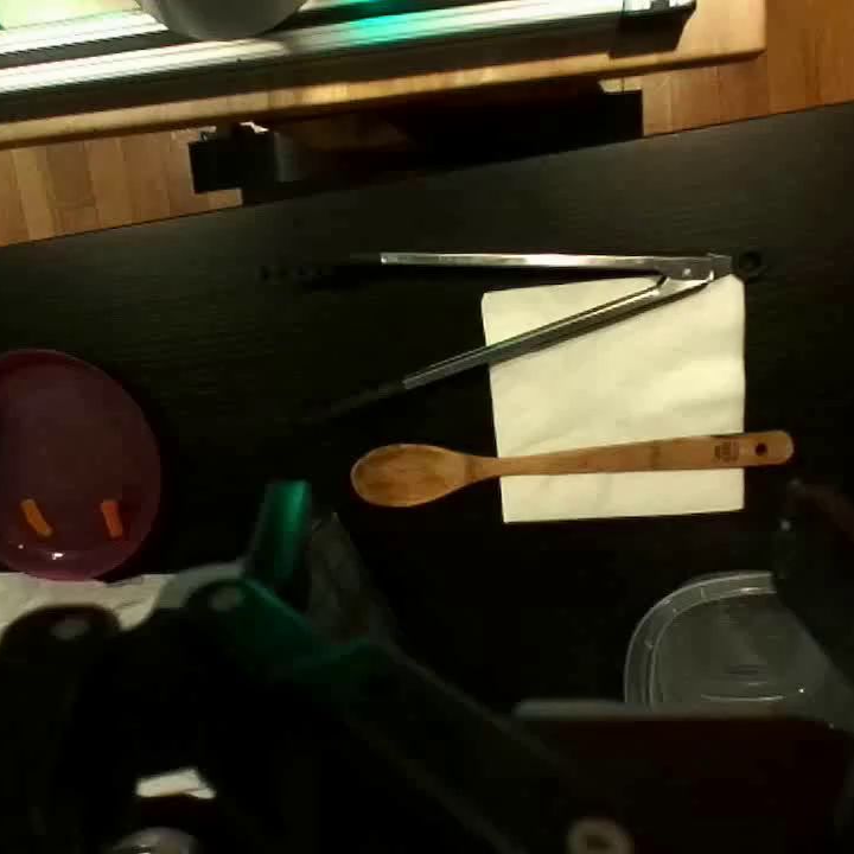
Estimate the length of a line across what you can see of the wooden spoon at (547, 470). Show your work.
Real size: about 30.0 cm
Endpoints: (350, 477), (787, 462)
Size in the image = sqrt((787 - 350)^2 + (477 - 462)^2) = 437 px
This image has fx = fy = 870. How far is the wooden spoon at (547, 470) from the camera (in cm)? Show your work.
Distance from the camera = focal length * real size / size in the image = 870 * 30.0 / 437 = 59.7 cm
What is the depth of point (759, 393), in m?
0.579
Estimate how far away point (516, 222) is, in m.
0.583
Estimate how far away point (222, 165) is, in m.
1.266
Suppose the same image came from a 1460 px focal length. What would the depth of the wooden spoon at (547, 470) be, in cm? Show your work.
Distance from the camera = focal length * real size / size in the image = 1460 * 30.0 / 437 = 100.2 cm
